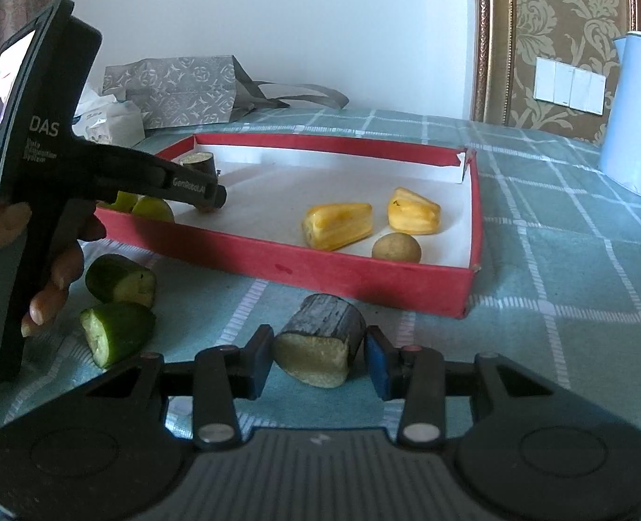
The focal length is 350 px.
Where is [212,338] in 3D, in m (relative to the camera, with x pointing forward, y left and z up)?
(0.181, 0.058, -0.042)

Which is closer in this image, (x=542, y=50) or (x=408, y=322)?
(x=408, y=322)

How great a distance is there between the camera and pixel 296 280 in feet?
0.677

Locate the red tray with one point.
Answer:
(329, 273)

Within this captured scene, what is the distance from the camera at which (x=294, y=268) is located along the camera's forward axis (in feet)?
0.655

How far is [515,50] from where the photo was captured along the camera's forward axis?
52.1cm

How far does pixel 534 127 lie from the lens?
597mm

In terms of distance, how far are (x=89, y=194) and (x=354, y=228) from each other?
0.551 ft

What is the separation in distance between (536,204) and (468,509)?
33.6 cm

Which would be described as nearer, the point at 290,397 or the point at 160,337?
the point at 290,397

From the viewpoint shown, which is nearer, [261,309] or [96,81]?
[261,309]

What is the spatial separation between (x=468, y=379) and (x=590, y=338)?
145 millimetres

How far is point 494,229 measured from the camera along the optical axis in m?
0.260

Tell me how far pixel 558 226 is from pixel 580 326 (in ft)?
0.426

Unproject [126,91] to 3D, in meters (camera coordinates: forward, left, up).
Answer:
(0.510, 0.353, 0.303)

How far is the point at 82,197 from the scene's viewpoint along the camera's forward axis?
0.470ft

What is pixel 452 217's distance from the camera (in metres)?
0.270

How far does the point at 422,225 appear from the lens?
0.241 m
